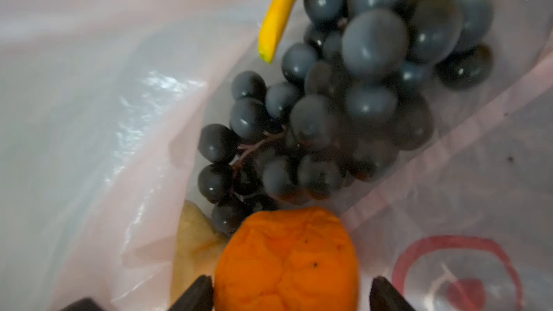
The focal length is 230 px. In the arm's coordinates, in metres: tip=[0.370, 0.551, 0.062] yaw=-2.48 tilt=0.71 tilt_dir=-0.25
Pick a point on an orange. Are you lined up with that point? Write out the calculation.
Orange: pixel (287, 247)
Where the gripper would land if it went straight down: (289, 286)
Error right in the picture ≈ 0.000 m
Error up in the picture ≈ 0.015 m
Picture right, in the arm's axes = (cos(yaw), sin(yaw)) = (cos(-2.48), sin(-2.48)) = (-0.789, -0.614)
Picture up, in the arm's axes = (-sin(yaw), cos(yaw)) = (0.614, -0.789)
Move = error right × picture right + error up × picture up = 0.000 × (-0.789, -0.614) + 0.015 × (0.614, -0.789) = (0.009, -0.012) m
Goal = tip + move = (0.370, 0.551) + (0.009, -0.012) = (0.379, 0.539) m
Length of the move = √(0.009² + (-0.012)²) = 0.015 m
Lined up (within 0.02 m)? 0.015 < 0.02, so yes
